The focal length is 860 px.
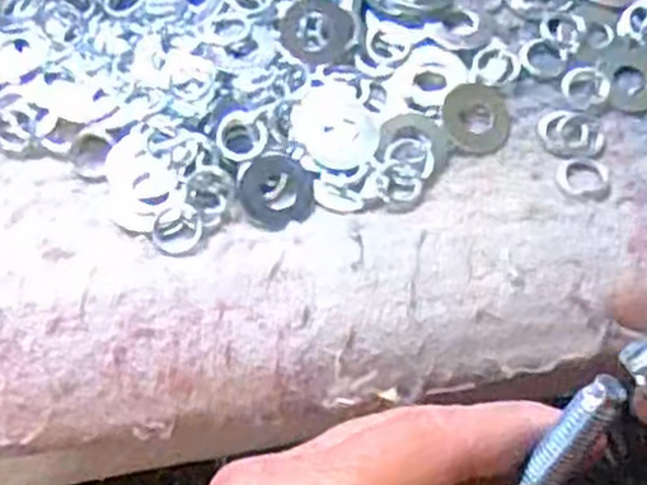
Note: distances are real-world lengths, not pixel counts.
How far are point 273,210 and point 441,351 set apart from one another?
0.060 m

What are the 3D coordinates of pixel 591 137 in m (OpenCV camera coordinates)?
(0.078, -0.030, 0.255)

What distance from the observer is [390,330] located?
22.5cm

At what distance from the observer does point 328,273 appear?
23.1 cm

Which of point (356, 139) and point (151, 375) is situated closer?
point (151, 375)

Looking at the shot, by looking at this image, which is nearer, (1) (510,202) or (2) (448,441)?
(2) (448,441)

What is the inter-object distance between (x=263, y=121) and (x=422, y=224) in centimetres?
5.4

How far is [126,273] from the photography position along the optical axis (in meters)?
0.227

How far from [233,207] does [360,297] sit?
0.044 m

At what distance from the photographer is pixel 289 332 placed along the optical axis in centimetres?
22.3

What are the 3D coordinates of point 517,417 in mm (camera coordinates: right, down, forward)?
(42, 38, 188)

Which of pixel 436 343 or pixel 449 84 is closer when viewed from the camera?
pixel 436 343

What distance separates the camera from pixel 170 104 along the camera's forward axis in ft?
0.826

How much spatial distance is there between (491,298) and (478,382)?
0.022m

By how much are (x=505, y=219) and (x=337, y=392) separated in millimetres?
69

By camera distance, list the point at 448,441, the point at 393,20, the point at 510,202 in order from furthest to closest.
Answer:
the point at 393,20, the point at 510,202, the point at 448,441

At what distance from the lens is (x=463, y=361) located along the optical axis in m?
0.225

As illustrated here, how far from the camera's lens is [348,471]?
0.566 feet

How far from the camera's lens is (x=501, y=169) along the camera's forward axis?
25.2cm

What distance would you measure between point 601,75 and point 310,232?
0.337 ft

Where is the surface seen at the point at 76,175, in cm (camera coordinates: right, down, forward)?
(-7.1, -1.9, 24.7)

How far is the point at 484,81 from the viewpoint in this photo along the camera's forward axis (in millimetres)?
264

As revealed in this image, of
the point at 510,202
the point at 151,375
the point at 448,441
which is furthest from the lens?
the point at 510,202
